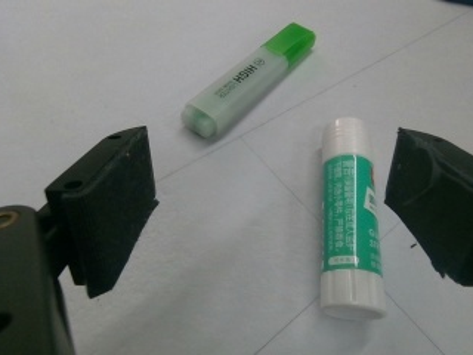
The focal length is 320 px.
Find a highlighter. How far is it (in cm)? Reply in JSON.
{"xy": [250, 80], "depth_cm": 19.5}
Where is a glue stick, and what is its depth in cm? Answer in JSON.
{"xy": [352, 215], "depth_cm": 13.8}
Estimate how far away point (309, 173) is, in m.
0.178
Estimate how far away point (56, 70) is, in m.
0.204
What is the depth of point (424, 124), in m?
0.207
